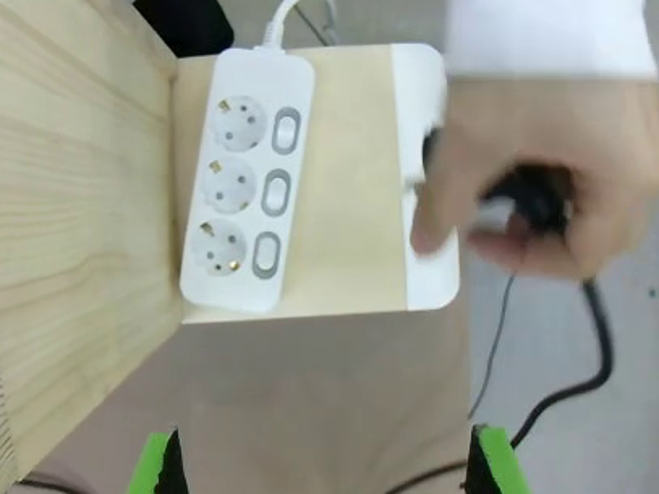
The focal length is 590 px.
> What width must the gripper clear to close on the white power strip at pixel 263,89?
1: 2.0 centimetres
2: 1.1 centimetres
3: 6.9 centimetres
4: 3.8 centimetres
3
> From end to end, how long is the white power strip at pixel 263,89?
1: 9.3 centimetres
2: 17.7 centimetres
2
